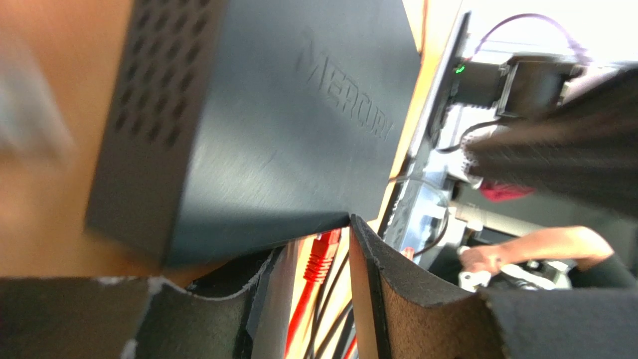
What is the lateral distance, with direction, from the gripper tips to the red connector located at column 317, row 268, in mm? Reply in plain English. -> For the red connector located at column 317, row 268: 2 mm to the left.
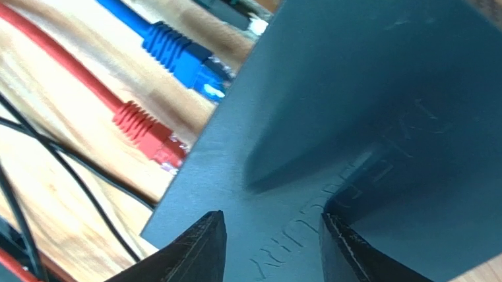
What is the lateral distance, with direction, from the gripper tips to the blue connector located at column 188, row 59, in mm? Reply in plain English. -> For the blue connector located at column 188, row 59: 30 mm to the left.
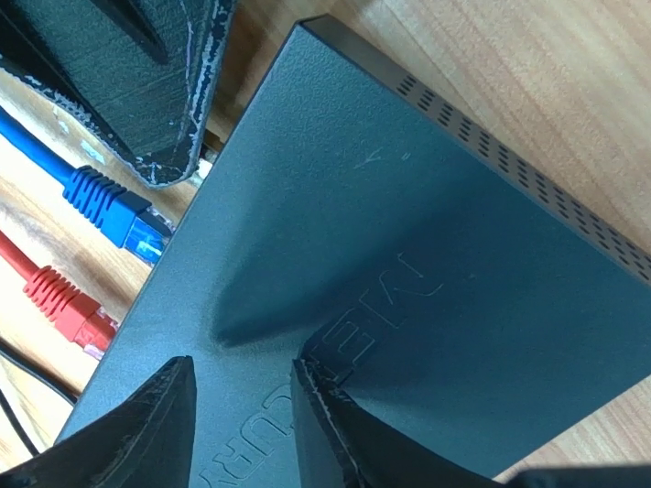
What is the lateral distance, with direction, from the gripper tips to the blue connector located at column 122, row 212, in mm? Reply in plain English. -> For the blue connector located at column 122, row 212: 35 mm to the left.
